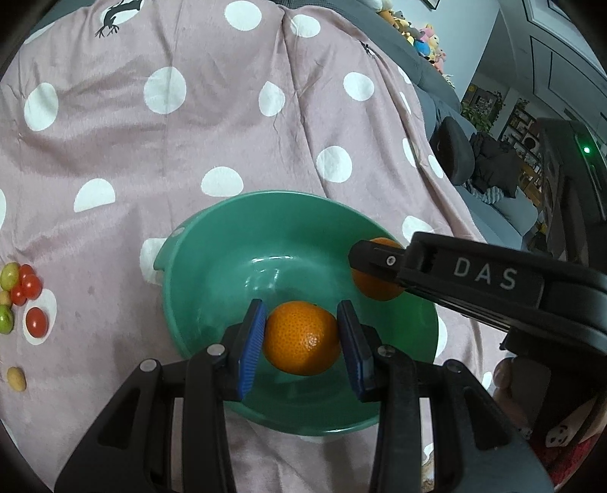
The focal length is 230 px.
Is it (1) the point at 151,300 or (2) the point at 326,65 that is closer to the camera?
(1) the point at 151,300

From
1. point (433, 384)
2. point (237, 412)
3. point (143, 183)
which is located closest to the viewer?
point (433, 384)

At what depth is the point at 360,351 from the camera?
3.12 inches

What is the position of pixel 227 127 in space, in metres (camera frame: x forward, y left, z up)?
(0.334, 0.126, 0.201)

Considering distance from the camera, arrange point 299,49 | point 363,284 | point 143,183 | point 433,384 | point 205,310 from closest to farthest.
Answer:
point 433,384
point 363,284
point 205,310
point 143,183
point 299,49

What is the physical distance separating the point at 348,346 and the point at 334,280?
0.560 feet

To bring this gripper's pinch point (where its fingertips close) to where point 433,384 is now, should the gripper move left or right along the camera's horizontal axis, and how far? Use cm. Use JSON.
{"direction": "right", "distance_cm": 4.5}

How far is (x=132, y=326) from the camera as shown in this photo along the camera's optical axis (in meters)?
0.16

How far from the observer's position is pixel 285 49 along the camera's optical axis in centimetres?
32.7

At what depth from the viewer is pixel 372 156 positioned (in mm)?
401

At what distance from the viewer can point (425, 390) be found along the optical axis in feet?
0.20

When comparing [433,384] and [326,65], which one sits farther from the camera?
[326,65]

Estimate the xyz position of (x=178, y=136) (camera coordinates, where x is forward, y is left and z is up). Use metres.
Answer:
(0.282, 0.186, 0.167)

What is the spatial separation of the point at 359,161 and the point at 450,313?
302 mm

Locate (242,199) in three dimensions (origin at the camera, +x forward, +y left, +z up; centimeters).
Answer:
(19.7, 5.4, 4.3)

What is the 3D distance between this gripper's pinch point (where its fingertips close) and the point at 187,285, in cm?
8.9

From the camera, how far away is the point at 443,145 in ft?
2.47

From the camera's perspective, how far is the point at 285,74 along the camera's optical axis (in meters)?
0.35

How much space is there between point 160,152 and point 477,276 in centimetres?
37.3

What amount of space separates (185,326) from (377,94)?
504 mm

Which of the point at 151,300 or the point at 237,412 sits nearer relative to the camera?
the point at 237,412

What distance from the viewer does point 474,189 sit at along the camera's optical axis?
923 millimetres

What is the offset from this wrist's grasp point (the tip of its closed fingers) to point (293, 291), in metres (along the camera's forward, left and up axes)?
(0.108, 0.011, -0.009)

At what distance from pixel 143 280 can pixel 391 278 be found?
0.19 metres

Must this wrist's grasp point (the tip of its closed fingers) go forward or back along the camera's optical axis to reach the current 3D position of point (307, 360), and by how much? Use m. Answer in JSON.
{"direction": "back", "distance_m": 0.028}

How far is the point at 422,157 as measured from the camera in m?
0.42

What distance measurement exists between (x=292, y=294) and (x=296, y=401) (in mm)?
110
